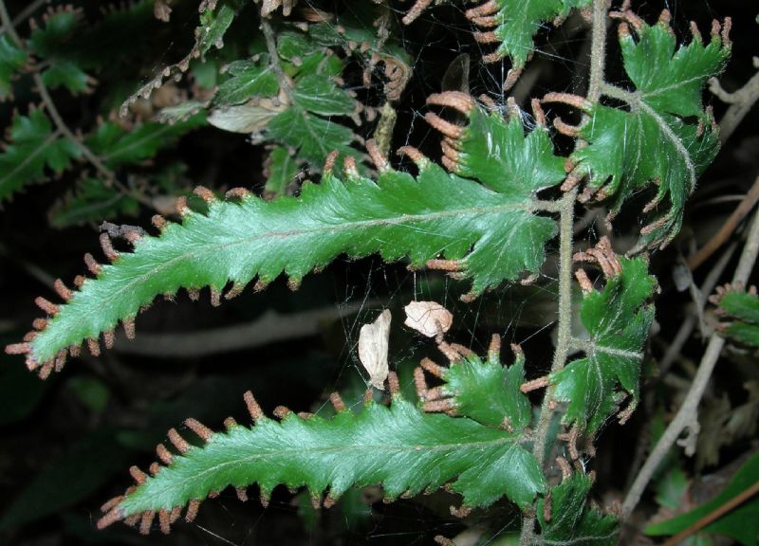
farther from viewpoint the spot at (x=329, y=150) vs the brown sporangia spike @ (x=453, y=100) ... The spot at (x=329, y=150).
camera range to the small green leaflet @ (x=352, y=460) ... 127 millimeters.
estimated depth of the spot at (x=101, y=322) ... 121 millimeters.
